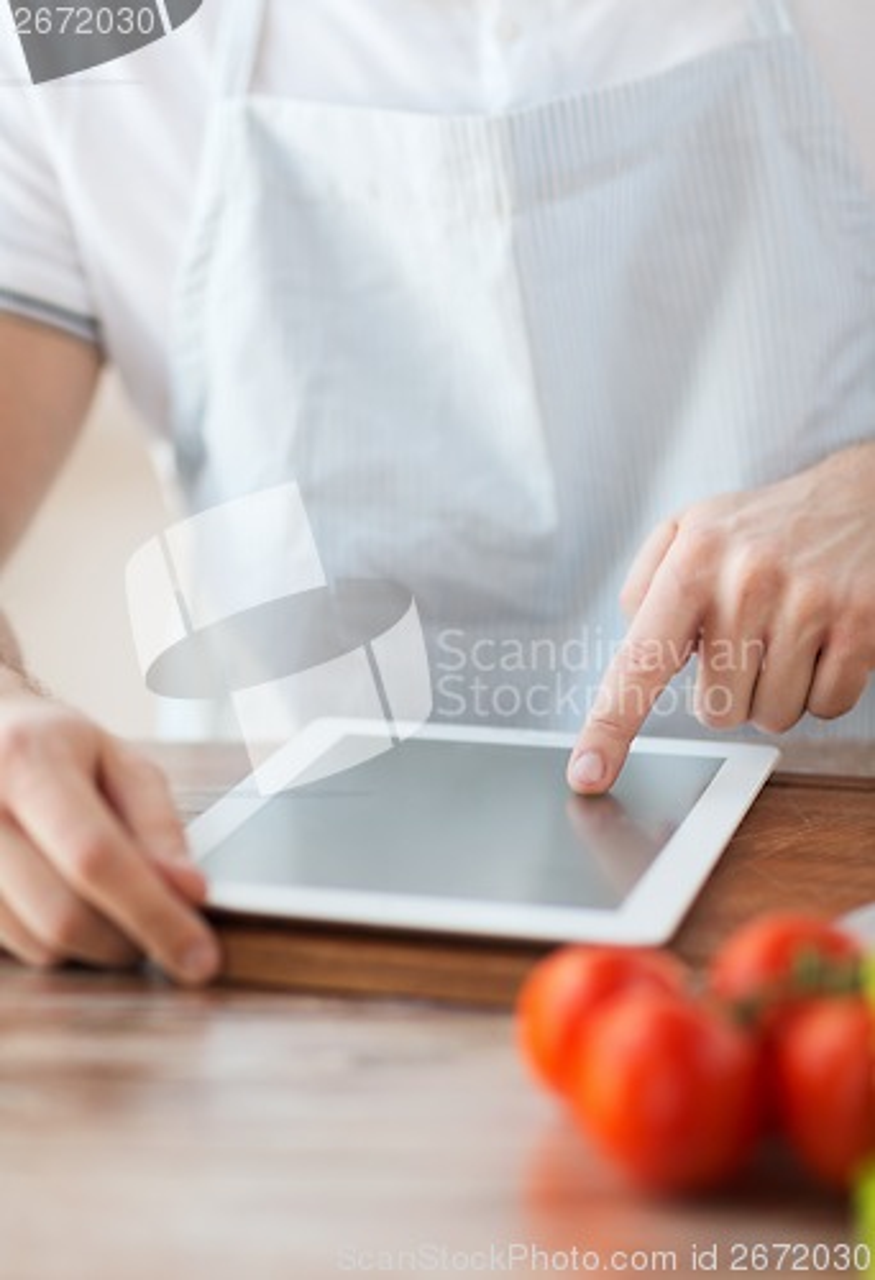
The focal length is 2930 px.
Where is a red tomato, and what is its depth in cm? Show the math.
Location: (669, 1091)
Opposite edges: (605, 1007), (733, 1173)
Size in the image = sqrt((733 - 605)^2 + (1173 - 1007)^2) = 210 px
Actual size: about 6.9 cm
Depth = focal length * actual size / size in the image = 2930 * 6.9 / 210 = 96.3 cm
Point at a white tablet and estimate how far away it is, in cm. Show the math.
Location: (477, 835)
Opposite edges: (195, 840), (733, 830)
Size in the image = sqrt((733 - 195)^2 + (840 - 830)^2) = 538 px
Actual size: about 23.2 cm
Depth = focal length * actual size / size in the image = 2930 * 23.2 / 538 = 126.3 cm
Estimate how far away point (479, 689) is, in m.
1.575
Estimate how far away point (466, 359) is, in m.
1.549
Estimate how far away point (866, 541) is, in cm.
143.1
